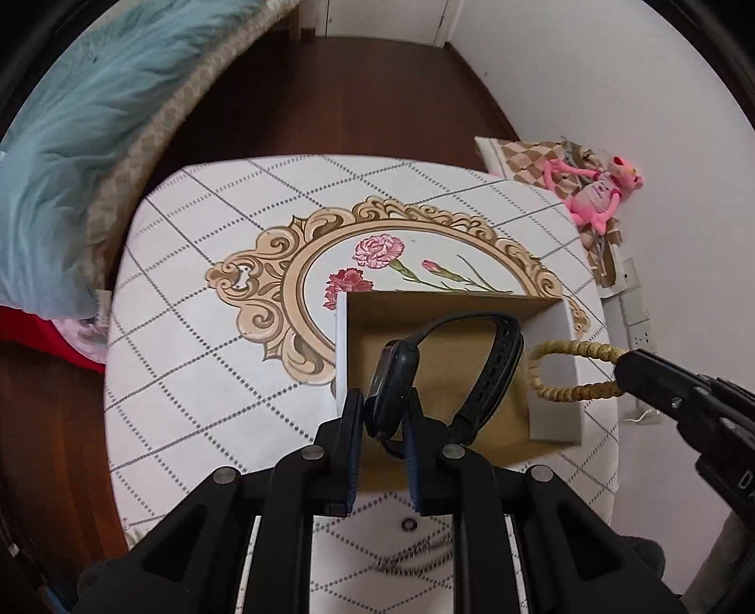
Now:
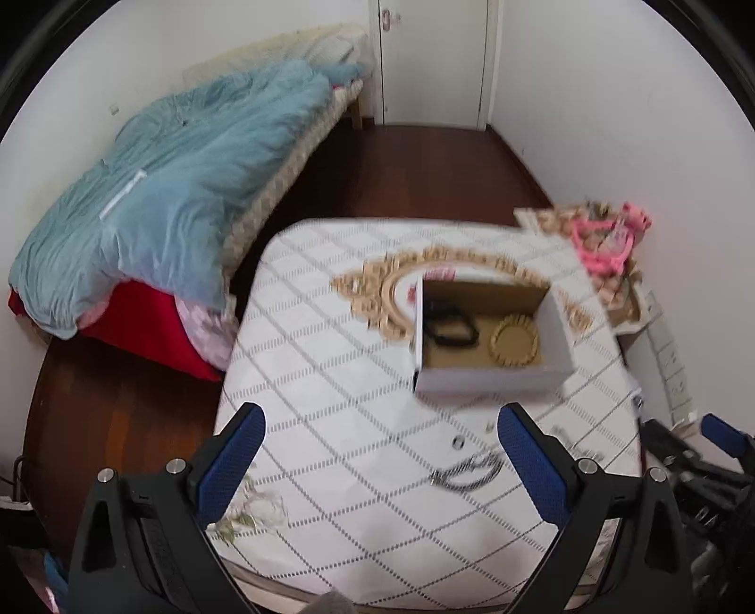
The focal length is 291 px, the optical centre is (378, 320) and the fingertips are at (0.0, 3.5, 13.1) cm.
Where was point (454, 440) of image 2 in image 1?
[403, 521]
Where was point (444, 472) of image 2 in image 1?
[393, 557]
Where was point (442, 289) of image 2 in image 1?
[382, 303]
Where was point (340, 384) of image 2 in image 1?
[233, 453]
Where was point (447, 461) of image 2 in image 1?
[395, 545]
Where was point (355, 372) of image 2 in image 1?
[253, 432]
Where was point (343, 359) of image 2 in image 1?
[233, 412]
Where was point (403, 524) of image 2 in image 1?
[351, 607]
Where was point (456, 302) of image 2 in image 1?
[406, 313]
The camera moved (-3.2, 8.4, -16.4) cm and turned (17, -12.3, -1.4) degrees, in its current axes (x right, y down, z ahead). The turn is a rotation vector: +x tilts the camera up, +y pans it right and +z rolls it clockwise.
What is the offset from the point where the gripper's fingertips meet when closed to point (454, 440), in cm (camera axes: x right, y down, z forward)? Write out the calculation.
In image 1: (403, 521)
Lens distortion: too large to triangulate
Depth by eye ~ 29.8 cm
Right of the camera ~ 8.5 cm
Down from the camera ~ 13.4 cm
From the fingertips = (right, down, depth) - fingertips = (8.5, 13.4, 29.8) - (0.0, 3.5, 13.1) = (8.5, 9.9, 16.7) cm
Between the fingers? no
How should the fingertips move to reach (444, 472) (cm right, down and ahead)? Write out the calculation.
In image 1: (393, 557)
Lens distortion: too large to triangulate
Depth by eye ~ 27.8 cm
Right of the camera ~ 7.1 cm
Down from the camera ~ 16.4 cm
From the fingertips = (right, down, depth) - fingertips = (7.1, 16.4, 27.8) - (0.0, 3.5, 13.1) = (7.1, 12.9, 14.7) cm
Between the fingers? no
